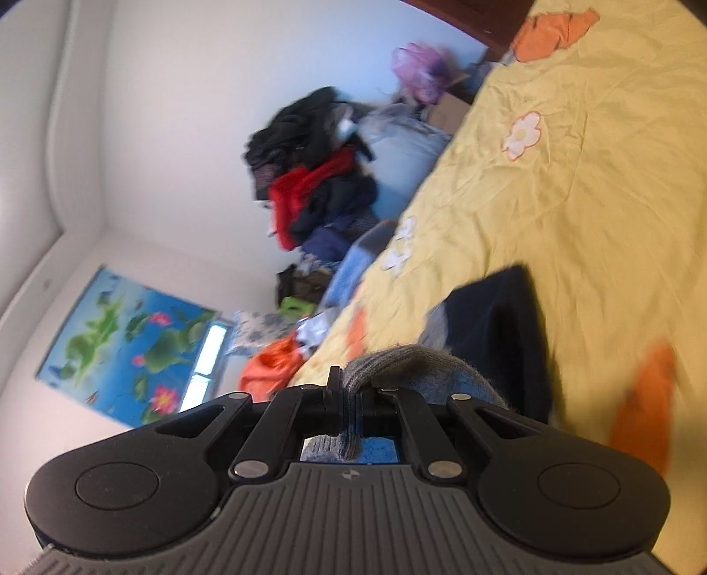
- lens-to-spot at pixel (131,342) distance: 7 feet.
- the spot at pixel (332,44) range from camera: 5 feet.
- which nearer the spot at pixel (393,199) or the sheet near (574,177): The sheet near (574,177).
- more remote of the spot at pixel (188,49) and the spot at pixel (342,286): The spot at pixel (188,49).
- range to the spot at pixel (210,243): 9 feet.
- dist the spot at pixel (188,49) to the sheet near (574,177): 8 feet.
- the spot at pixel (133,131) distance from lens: 6 feet.
